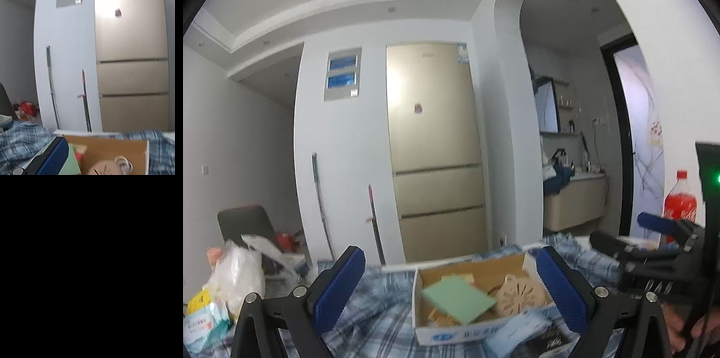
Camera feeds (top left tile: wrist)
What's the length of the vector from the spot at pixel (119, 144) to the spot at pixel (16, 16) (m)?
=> 3.63
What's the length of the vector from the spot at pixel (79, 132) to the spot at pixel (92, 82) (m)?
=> 1.20
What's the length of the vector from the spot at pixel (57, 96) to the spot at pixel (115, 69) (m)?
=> 0.98
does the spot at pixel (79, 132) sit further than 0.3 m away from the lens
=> Yes
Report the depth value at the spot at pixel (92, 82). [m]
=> 1.73
